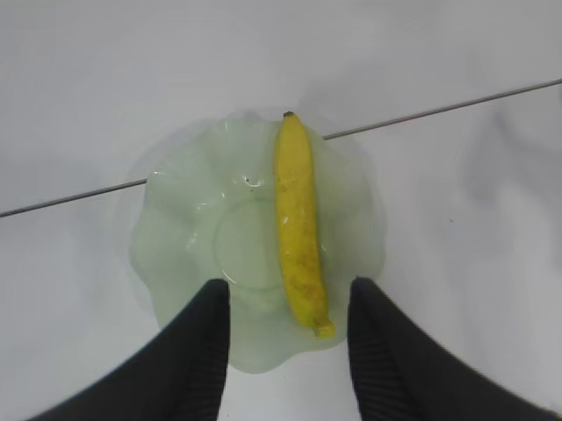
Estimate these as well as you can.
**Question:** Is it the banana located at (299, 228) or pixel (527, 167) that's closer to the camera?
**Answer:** the banana located at (299, 228)

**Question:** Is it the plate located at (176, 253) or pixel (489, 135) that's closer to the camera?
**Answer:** the plate located at (176, 253)

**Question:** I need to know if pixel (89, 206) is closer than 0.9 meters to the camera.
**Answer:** yes

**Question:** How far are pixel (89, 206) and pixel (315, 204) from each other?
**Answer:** 22.5 centimeters

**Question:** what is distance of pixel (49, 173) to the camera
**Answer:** 44.2 centimeters

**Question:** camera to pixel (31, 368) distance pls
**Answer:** 39.1 centimeters

